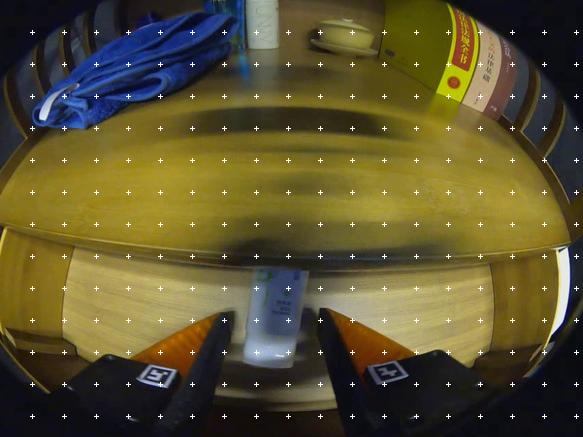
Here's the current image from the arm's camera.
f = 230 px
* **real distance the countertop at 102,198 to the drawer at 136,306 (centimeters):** 11.4
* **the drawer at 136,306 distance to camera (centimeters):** 13.0
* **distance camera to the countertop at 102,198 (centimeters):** 6.9
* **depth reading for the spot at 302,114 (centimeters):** 10.0
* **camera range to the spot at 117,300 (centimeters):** 13.0
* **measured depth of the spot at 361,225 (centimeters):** 6.7
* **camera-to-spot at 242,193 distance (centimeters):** 7.1
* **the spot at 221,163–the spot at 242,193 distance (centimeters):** 1.9
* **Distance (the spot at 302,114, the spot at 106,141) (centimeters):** 11.1
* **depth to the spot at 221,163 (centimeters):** 7.9
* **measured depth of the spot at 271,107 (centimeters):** 10.3
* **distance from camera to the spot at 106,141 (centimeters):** 9.0
